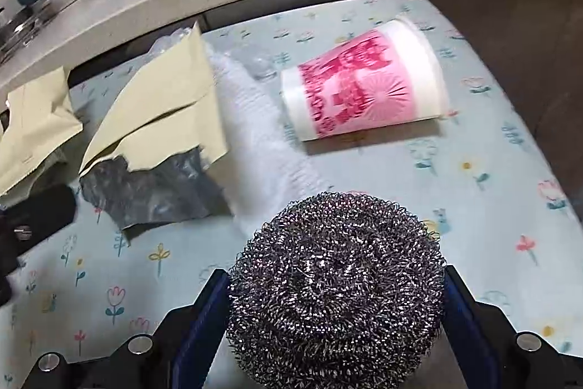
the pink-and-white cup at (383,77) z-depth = 17.3 cm
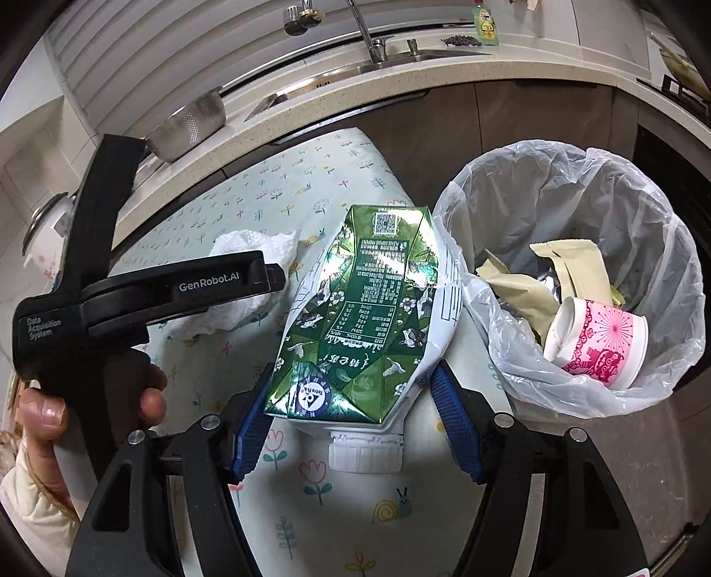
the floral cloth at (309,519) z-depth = 10.0 cm
